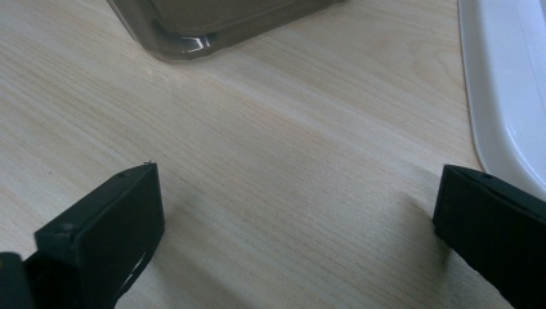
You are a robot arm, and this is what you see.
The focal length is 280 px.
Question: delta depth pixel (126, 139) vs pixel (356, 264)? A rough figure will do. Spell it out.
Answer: Two centimetres

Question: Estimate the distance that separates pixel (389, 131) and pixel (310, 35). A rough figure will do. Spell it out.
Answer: Six centimetres

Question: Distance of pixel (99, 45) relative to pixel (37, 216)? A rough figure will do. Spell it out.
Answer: Eight centimetres

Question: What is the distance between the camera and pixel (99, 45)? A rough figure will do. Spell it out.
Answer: Fourteen centimetres

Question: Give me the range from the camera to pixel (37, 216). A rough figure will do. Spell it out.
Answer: Ten centimetres

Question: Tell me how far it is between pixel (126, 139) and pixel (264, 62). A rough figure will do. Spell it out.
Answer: Seven centimetres

